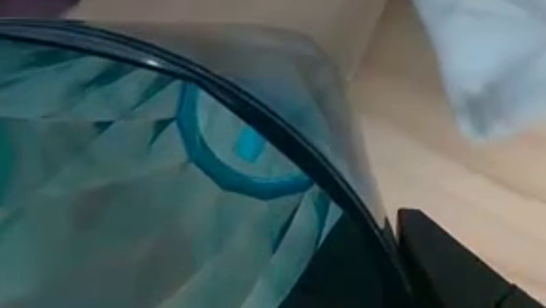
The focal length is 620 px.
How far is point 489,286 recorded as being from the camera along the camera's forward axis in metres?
0.073

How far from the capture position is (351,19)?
248 millimetres

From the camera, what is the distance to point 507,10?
0.556 ft

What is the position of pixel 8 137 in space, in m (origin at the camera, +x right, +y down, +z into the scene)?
(-0.055, -0.004, 0.136)

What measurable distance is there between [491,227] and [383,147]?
0.066m

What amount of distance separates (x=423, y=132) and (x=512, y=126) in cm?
7.6

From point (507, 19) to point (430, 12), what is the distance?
23mm

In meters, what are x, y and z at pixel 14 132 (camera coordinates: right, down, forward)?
(-0.055, -0.005, 0.137)

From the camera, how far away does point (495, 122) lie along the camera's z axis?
0.217 meters

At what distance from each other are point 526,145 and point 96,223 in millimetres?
207

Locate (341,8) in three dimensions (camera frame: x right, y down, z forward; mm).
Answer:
(29, -60, 248)

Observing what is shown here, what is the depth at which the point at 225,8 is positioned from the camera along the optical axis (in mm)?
260

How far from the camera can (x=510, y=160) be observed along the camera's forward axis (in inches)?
11.13

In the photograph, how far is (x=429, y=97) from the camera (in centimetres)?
28.7

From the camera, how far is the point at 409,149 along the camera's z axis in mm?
294

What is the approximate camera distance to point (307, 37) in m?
0.253
